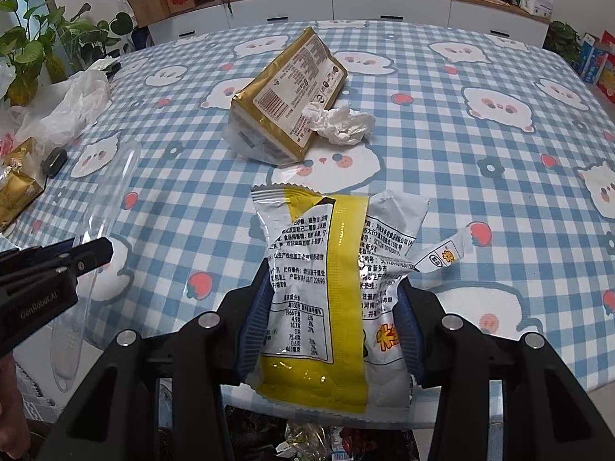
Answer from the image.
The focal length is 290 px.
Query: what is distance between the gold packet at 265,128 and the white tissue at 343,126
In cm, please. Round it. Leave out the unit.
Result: 7
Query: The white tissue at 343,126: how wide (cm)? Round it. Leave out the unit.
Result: 4
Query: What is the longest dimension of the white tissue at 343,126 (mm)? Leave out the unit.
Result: 61
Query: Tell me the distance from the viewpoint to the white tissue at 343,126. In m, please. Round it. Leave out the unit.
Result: 0.26
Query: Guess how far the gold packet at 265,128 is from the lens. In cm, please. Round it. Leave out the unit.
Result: 24
